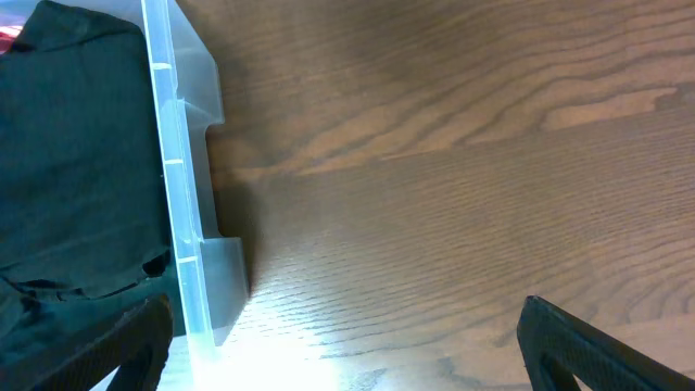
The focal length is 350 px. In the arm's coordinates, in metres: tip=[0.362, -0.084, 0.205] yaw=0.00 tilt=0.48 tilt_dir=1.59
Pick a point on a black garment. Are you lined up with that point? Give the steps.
Black garment: at (85, 240)
Spot straight below the gripper: (347, 247)
Offset right in the image ≈ -0.176 m
Offset up in the image ≈ 0.009 m
Image right, in the arm's axes = (cos(yaw), sin(yaw)) = (cos(0.00), sin(0.00)) = (1.000, 0.000)
Image up, in the arm's axes = (-sin(yaw), cos(yaw)) = (0.000, 1.000)
Move = offset right · image right + offset up · image up = -0.176 · (1.000, 0.000) + 0.009 · (0.000, 1.000) = (-0.176, 0.009) m
New position = tip + move = (0.362, -0.084) + (-0.176, 0.009) = (0.186, -0.075) m
Length of the move = √((-0.176)² + 0.009²) = 0.176 m
Lined up (within 0.02 m)? 0.176 ≥ 0.02, so no
